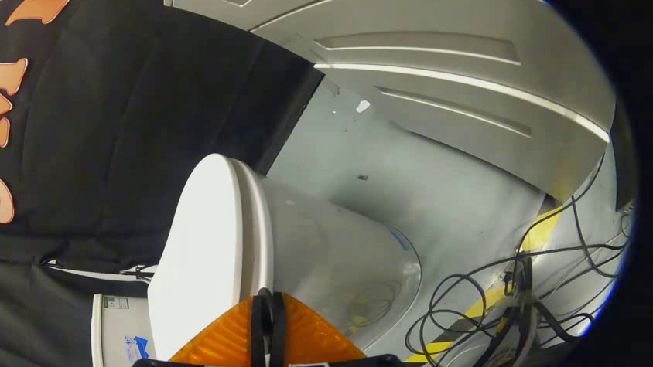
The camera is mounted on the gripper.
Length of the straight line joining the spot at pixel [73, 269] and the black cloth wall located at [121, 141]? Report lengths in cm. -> Around 89.7 centimetres.
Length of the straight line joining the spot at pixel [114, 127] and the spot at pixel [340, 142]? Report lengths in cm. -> Around 81.7 centimetres.
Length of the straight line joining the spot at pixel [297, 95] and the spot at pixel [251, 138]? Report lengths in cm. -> Around 31.2 centimetres.
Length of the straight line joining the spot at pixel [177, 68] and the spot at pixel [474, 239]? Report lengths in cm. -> Around 103.8 centimetres.
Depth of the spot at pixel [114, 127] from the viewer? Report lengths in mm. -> Close to 670 millimetres.
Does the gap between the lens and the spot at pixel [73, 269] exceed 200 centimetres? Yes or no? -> No
